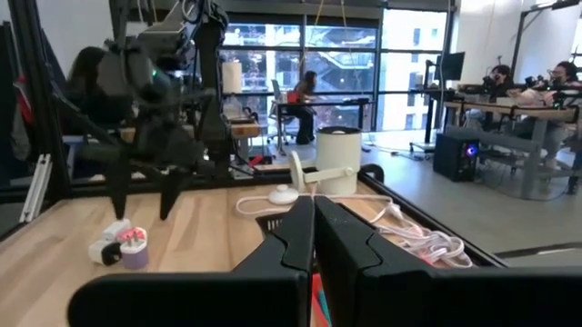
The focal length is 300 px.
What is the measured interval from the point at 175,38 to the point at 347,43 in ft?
14.904

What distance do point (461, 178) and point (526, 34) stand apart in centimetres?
178.7

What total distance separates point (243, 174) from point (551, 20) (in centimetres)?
404.3

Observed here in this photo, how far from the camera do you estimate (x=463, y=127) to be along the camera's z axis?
3450mm

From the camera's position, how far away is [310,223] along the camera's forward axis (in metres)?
0.081

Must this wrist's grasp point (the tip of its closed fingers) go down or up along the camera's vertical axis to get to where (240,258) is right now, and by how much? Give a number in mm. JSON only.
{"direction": "down", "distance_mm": 130}

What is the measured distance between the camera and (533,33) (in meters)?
3.228

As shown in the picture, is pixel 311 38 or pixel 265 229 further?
pixel 311 38

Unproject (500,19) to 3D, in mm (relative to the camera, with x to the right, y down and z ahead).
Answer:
(2801, -1875, 3885)

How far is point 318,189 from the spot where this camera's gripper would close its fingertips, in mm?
579

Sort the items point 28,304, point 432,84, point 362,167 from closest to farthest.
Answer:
point 28,304
point 362,167
point 432,84

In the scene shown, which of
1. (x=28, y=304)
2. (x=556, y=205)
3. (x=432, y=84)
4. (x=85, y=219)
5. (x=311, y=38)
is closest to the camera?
(x=28, y=304)

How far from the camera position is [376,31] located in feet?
14.902

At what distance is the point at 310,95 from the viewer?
4570mm

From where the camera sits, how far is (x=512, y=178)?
308.2 cm

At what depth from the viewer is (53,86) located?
62.1 centimetres

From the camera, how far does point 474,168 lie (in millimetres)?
3152

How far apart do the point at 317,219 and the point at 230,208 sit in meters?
0.558

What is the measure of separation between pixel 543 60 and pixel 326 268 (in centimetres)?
436.7

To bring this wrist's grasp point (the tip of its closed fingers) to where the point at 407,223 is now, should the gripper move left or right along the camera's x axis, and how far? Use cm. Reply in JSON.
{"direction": "right", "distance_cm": 20.3}

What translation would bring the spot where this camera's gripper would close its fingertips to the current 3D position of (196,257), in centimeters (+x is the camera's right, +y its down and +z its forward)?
(-15.2, 13.0, 34.1)

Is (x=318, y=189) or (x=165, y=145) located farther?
(x=318, y=189)

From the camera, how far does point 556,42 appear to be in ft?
10.336

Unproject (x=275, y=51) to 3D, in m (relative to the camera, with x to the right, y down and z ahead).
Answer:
(-0.203, -1.611, 4.355)

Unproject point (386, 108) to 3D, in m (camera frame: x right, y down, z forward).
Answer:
(1.578, -0.855, 4.848)

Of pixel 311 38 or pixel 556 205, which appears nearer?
pixel 556 205

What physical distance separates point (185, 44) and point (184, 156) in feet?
0.532
